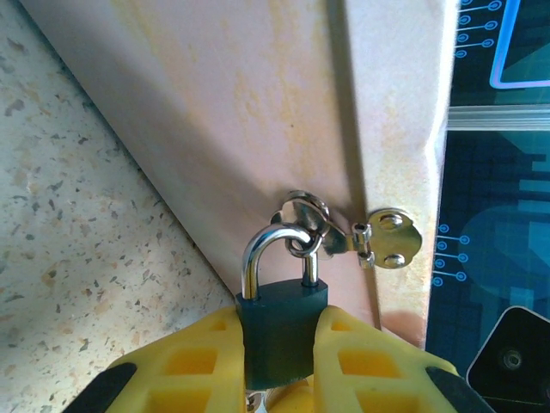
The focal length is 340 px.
Seen from the camera, which direction should I sweep my arm to get from the padlock at 281,345 over to the hasp at 387,237: left or right?
right
A person facing toward the camera: which side of the padlock at 281,345 is the hasp at 387,237 on for them, right or left?
left
